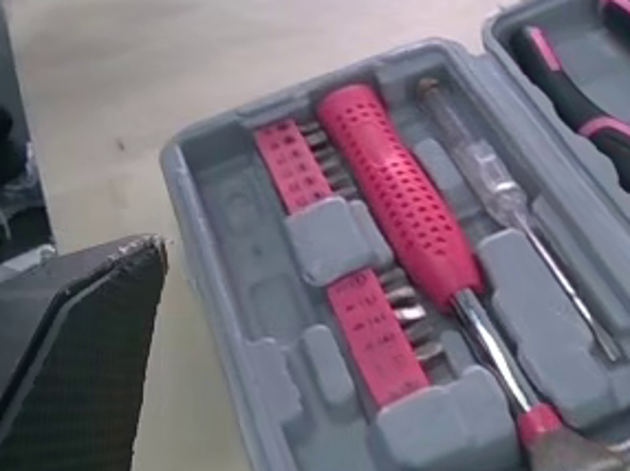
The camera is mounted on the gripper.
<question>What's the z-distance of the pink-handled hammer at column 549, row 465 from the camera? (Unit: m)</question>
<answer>0.221m</answer>
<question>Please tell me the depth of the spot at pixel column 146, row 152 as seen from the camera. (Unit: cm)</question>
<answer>35.4cm</answer>
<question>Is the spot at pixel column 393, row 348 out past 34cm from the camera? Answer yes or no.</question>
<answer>no</answer>
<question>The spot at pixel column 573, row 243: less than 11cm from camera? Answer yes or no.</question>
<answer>no</answer>
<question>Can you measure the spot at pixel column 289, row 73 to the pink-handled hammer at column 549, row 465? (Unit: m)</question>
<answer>0.206m</answer>
